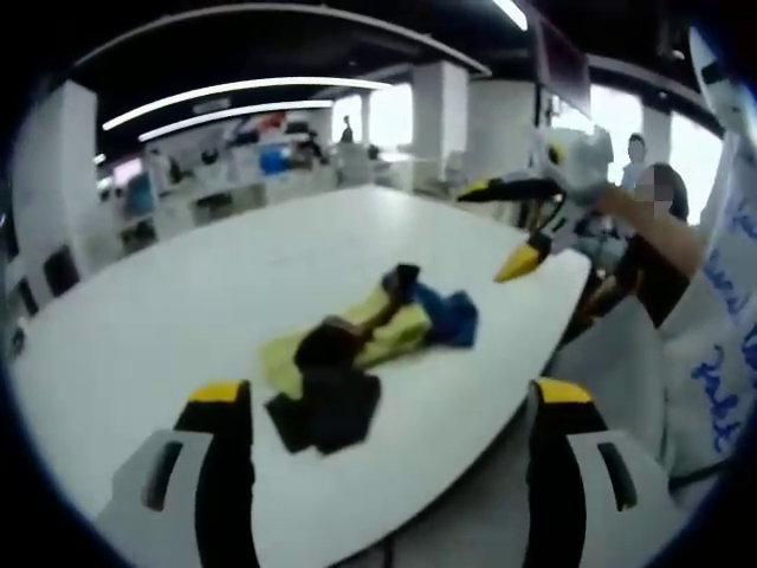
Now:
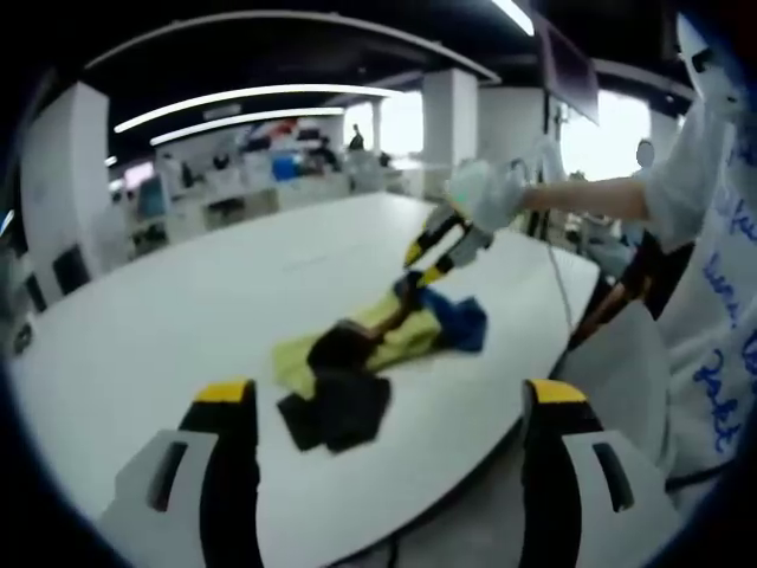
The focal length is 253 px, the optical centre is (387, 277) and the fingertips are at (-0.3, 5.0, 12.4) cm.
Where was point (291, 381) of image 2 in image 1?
[279, 381]
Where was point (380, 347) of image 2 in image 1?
[368, 344]
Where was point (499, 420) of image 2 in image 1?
[493, 418]
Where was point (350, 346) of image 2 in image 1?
[337, 344]
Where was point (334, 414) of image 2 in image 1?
[323, 414]
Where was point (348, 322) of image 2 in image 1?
[334, 319]
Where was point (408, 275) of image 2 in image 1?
[398, 269]
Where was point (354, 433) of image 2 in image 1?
[344, 434]
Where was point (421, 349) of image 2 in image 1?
[411, 346]
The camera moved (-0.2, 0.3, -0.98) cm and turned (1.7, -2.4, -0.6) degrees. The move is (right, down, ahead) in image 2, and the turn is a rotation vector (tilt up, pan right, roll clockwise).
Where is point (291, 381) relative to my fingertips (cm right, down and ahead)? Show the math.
Match in image 1: (279, 381)
Lens distortion: too large to triangulate
Estimated depth ≈ 30.6 cm
Right of the camera ≈ -13.2 cm
Down from the camera ≈ 14.3 cm
From the fingertips = (right, down, depth) − fingertips = (-13.2, 14.3, 30.6) − (-0.3, 5.0, 12.4) = (-12.9, 9.3, 18.2) cm
Between the fingers? no
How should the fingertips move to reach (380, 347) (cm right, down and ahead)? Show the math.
Match in image 1: (368, 344)
Lens distortion: small
Without the rotation = (368, 344) rotated by (-1.7, 2.4, 0.6) degrees = (378, 352)
Parallax in y = 352 − 347 = 5 px, too small to triangulate
Estimated depth ≈ 34.4 cm
Right of the camera ≈ -1.1 cm
Down from the camera ≈ 9.8 cm
From the fingertips = (right, down, depth) − fingertips = (-1.1, 9.8, 34.4) − (-0.3, 5.0, 12.4) = (-0.8, 4.8, 22.0) cm
Between the fingers? no
